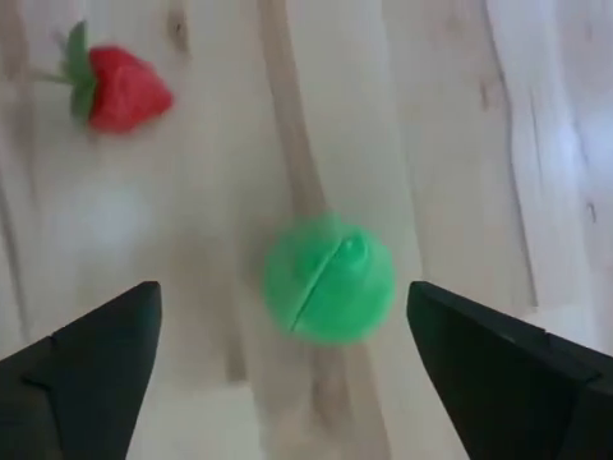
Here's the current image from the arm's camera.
Operator: What width must the gripper clear to close on the green ball, in centimeters?
Robot: 5.5 centimeters.
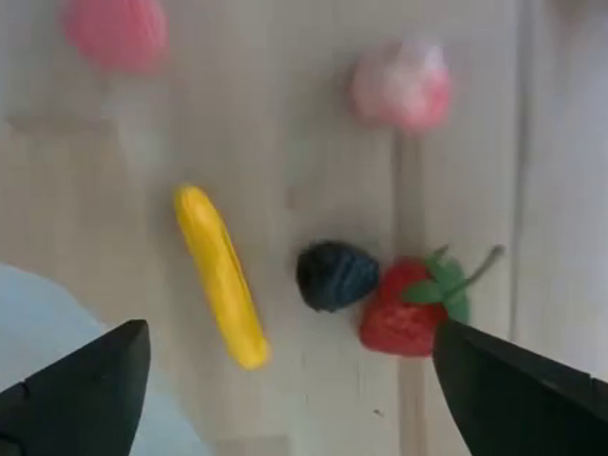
Operator: What width must the gripper clear to close on the dark berry, in centimeters?
Robot: 2.8 centimeters.
